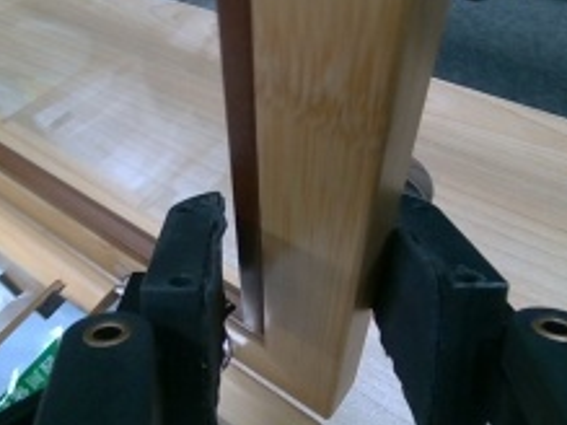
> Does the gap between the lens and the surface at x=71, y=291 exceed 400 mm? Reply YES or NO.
NO
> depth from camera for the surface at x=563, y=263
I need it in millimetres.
241 mm
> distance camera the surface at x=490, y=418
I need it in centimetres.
7.6 cm
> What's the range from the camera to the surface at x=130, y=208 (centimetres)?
14.3 cm
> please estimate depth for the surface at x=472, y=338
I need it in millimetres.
74 mm
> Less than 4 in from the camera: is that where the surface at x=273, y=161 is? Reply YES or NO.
YES
